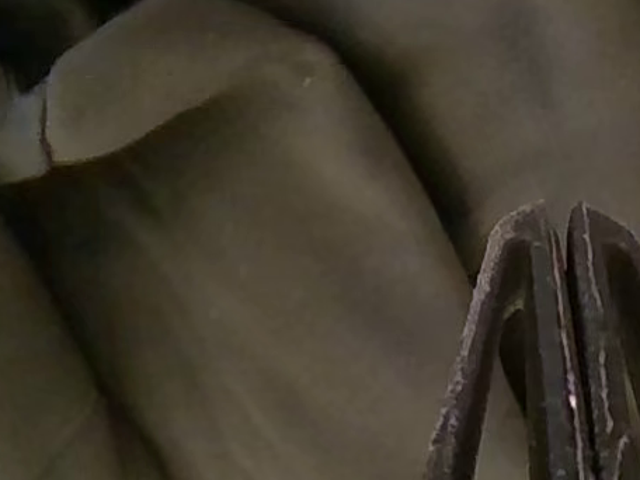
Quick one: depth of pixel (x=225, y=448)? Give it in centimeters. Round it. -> ~28 cm
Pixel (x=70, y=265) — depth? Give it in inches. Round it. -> ~11 in
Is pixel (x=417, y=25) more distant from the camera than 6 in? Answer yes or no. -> Yes
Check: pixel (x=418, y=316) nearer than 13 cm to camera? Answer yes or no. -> No
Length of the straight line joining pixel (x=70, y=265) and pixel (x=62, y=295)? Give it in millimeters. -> ~10 mm
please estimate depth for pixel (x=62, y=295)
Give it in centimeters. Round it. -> ~28 cm
